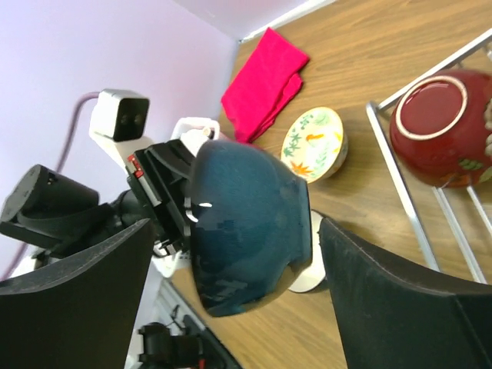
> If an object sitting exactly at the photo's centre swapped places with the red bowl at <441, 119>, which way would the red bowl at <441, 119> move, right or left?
left
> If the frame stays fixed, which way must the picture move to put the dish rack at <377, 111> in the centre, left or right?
left
